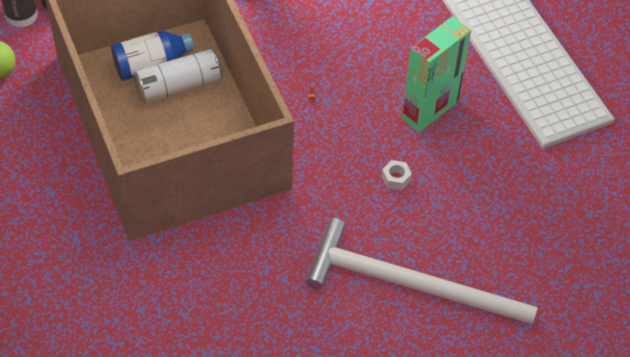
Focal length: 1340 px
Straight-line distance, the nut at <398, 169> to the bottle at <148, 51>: 0.4 meters.
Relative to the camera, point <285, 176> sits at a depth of 2.0 meters.
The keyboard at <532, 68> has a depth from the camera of 2.2 meters.
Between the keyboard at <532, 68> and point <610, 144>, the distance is 0.2 meters.
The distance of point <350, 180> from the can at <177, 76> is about 0.3 meters.
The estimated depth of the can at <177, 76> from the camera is 2.1 meters.
